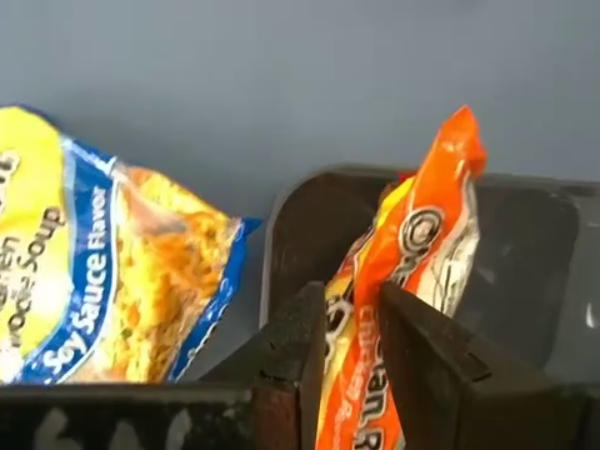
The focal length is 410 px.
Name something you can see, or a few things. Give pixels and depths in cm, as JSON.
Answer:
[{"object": "yellow-and-blue soy sauce packet", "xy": [75, 281], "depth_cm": 16.0}, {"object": "orange Maruchan packet", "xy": [414, 270], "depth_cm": 10.6}]

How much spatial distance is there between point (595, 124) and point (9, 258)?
28.9cm

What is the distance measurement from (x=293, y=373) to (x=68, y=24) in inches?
7.07

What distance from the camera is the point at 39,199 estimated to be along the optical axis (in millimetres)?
157

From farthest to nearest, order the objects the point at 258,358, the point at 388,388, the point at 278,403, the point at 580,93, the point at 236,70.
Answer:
the point at 580,93, the point at 236,70, the point at 388,388, the point at 258,358, the point at 278,403

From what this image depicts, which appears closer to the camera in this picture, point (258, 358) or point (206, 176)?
point (258, 358)

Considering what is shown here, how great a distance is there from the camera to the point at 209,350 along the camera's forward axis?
0.211 metres

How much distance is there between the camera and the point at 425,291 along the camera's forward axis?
0.108m

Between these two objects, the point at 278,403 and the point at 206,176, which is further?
the point at 206,176

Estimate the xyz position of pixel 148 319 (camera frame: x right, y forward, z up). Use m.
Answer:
(-0.061, 0.165, -0.038)

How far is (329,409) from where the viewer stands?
0.104 meters

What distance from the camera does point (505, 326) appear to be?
0.235 m

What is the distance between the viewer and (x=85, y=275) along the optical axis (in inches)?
6.30

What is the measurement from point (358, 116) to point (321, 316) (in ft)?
0.441

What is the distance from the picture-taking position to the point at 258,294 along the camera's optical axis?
207mm

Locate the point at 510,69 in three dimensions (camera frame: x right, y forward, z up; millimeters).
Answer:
(108, 202, 80)

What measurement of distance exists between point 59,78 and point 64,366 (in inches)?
4.71

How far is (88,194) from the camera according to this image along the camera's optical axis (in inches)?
6.25
